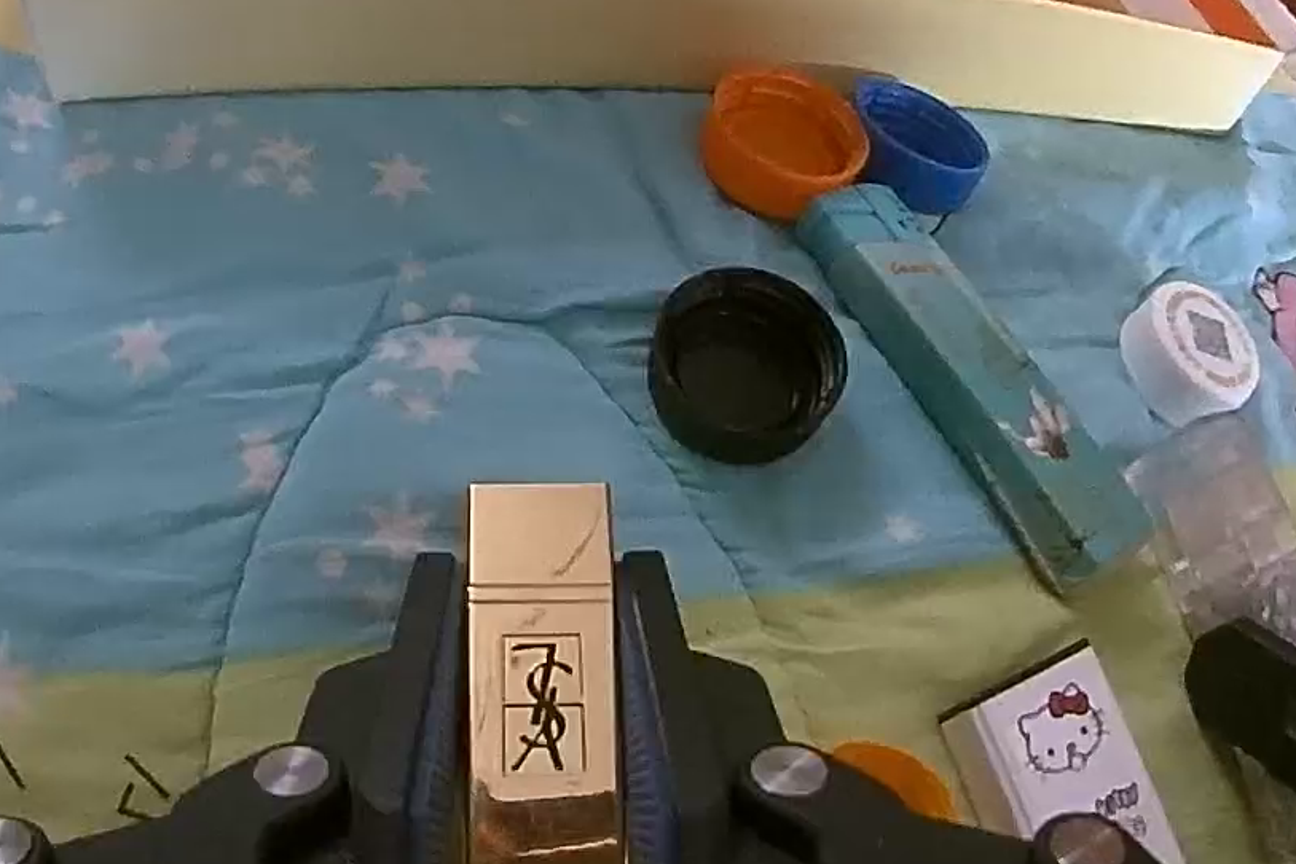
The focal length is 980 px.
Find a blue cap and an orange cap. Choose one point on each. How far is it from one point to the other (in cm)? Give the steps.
Blue cap: at (930, 155), depth: about 18.8 cm
Orange cap: at (788, 141), depth: about 17.8 cm
Offset across the image: about 3.3 cm
Depth offset = 18.8 - 17.8 = 1.0 cm
Total distance = sqrt(offset across the image^2 + depth offset^2) = sqrt(3.3^2 + 1.0^2) = 3.4 cm
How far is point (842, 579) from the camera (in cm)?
13.8
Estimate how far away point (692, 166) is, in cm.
18.1
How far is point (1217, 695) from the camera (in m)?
0.123
